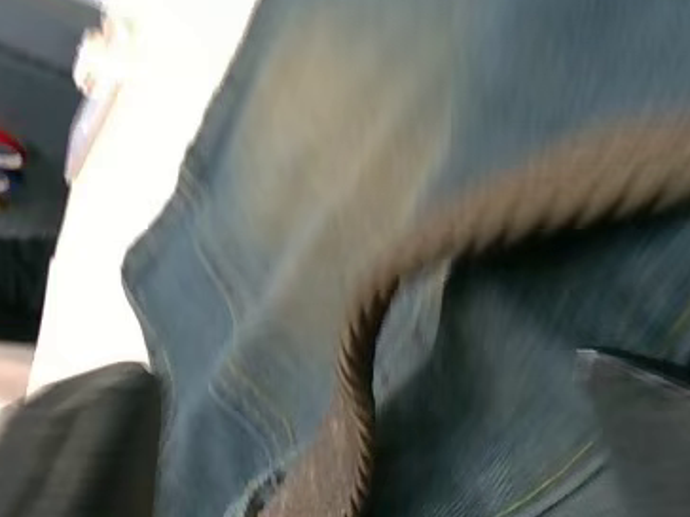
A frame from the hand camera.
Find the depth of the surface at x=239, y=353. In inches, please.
~9.6 inches.
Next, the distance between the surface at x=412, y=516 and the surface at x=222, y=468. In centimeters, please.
~11.9 centimeters.
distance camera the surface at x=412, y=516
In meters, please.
~0.132 meters.
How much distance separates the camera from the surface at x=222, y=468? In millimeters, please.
~237 millimeters.
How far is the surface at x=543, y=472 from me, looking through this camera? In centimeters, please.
~11.2 centimeters.
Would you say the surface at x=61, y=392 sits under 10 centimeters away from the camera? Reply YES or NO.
YES.
